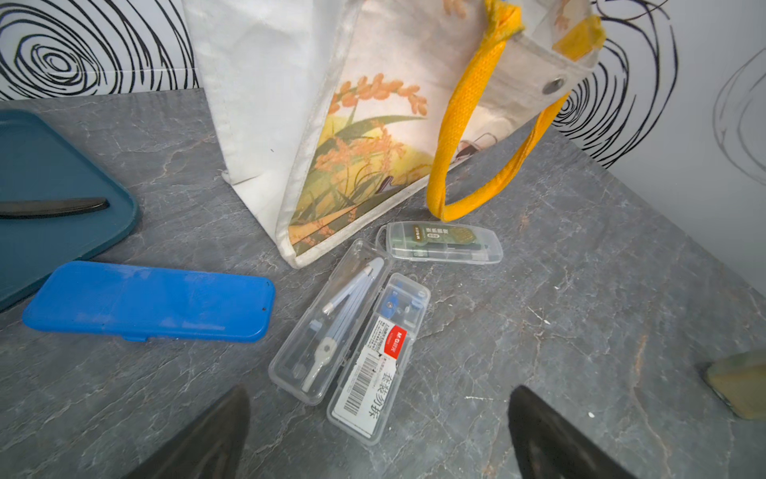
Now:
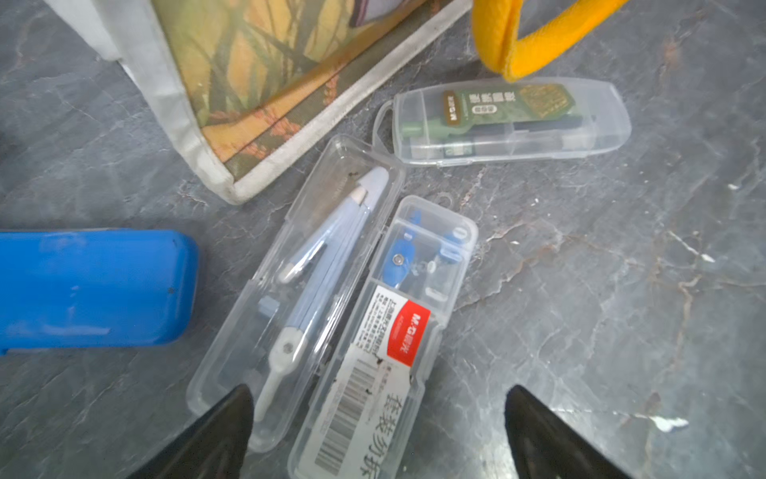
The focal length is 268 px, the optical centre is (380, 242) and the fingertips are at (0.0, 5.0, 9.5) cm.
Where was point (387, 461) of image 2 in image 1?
[383, 409]
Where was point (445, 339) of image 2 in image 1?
[413, 353]
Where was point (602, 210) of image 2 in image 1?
[494, 292]
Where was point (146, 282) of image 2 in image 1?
[248, 303]
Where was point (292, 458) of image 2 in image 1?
[330, 406]
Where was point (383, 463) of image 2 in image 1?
[381, 410]
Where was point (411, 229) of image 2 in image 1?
[396, 289]
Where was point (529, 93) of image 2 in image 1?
[454, 231]
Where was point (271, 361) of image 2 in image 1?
[315, 356]
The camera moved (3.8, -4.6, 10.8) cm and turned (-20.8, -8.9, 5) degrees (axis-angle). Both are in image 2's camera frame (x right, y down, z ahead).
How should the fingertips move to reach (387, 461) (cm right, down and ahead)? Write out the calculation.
Same point in image 1: (383, 409)
Lens distortion: small
With the camera's turn undone = (383, 409) rotated by (20.8, 8.9, -5) degrees = (431, 294)
Disparity in y = 294 - 461 = -167 px
Pixels from centre = 294 - 242 = 52 px
Depth = (focal length * move down - pixels from centre * move ahead) / disparity = (268 * (-4.6) - 52 * 10.8) / (-167) = (-1232.8 - 561.6) / (-167) = -1794.4 / (-167) = 10.7 cm
Right of the camera: about 0.3 cm
Down from the camera: about 8.2 cm
From the fingertips = (right, down, depth) - fingertips = (0.3, 8.2, 10.7) - (0.0, 5.0, 9.5) = (0.3, 3.2, 1.2) cm
Would the fingertips close on that exact spot? no
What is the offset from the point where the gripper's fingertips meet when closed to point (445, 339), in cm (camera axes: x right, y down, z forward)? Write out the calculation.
Same point in image 1: (413, 353)
Lens distortion: small
With the camera's turn undone = (413, 353) rotated by (20.8, 8.9, -5) degrees = (458, 247)
Disparity in y = 247 - 339 = -92 px
Pixels from centre = 247 - 242 = 5 px
Depth = (focal length * move down - pixels from centre * move ahead) / disparity = (268 * (-4.6) - 5 * 10.8) / (-92) = (-1232.8 - 54) / (-92) = -1286.8 / (-92) = 14.0 cm
Right of the camera: about 3.3 cm
Down from the camera: about 4.8 cm
From the fingertips = (right, down, depth) - fingertips = (3.3, 4.8, 14.0) - (0.0, 5.0, 9.5) = (3.3, -0.2, 4.5) cm
Would the fingertips close on that exact spot? no
